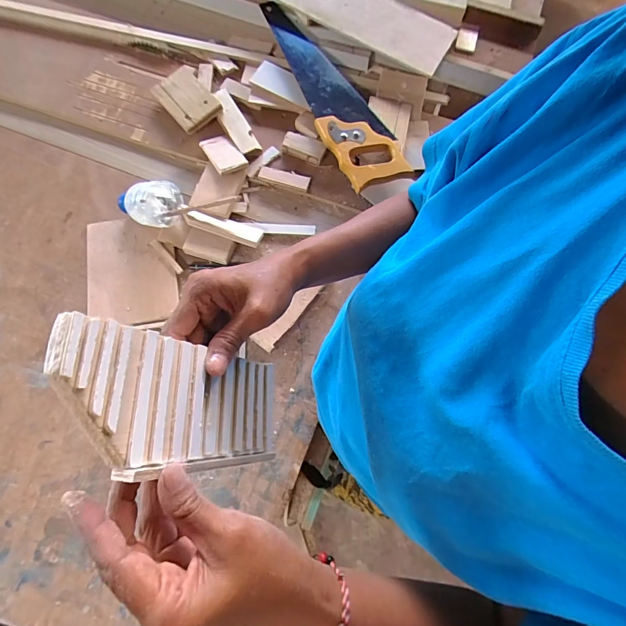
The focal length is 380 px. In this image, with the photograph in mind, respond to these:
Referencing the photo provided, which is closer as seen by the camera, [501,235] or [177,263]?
[501,235]

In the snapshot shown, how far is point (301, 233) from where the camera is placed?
57.8 cm

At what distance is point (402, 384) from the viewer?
28.0 cm

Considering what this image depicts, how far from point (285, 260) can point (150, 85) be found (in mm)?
572

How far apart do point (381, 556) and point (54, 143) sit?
1.38m

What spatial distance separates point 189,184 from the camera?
59.8 centimetres

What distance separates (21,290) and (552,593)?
0.67 metres

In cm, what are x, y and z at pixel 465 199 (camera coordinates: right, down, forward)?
(10.6, -7.9, 25.6)

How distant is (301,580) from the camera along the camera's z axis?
0.21 metres

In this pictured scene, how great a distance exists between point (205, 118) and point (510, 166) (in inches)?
20.83

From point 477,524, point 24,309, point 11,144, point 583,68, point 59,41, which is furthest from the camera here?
point 59,41

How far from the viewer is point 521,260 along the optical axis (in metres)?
0.20

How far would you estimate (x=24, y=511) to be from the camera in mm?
479

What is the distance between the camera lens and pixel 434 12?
664mm

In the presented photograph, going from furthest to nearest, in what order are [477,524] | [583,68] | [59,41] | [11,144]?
1. [59,41]
2. [11,144]
3. [477,524]
4. [583,68]

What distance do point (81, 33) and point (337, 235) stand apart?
74.9cm

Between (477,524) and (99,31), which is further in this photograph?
(99,31)

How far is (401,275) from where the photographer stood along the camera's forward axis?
0.922 ft

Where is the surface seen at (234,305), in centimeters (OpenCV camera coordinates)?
(-5.5, -0.6, 26.4)

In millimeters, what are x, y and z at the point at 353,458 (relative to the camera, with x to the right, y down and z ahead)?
(39, 139, 369)

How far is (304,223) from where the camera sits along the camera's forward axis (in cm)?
58.2

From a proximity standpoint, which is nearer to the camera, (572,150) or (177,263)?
(572,150)

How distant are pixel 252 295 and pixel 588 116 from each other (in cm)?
21.8
